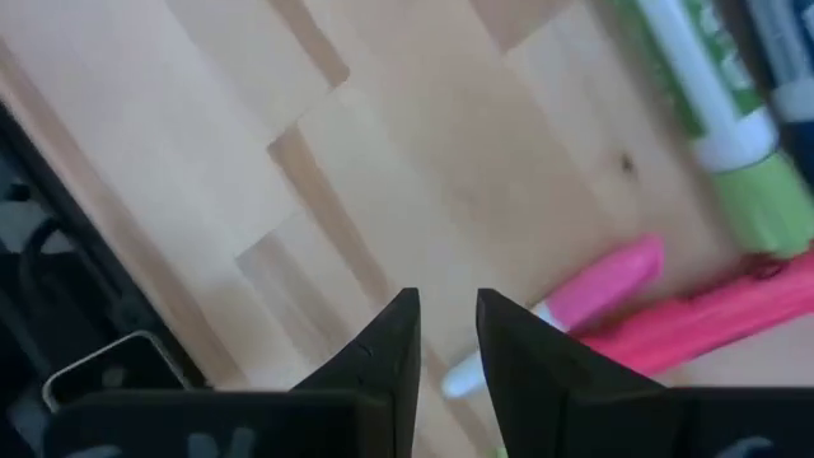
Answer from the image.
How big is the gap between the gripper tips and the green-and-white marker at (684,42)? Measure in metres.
0.09 m away.

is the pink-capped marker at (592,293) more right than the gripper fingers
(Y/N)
Y

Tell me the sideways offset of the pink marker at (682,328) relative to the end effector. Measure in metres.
0.07 m right to line up with the pink marker at (682,328).

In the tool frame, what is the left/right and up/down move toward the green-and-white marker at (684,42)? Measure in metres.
The in-plane displacement from the gripper axis to the green-and-white marker at (684,42) amounts to 0.06 m right and 0.06 m up.

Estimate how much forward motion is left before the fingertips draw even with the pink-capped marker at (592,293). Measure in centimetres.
Still 2 cm.

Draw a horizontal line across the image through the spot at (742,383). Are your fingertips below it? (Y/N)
N.

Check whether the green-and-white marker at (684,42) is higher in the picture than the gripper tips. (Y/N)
Y.

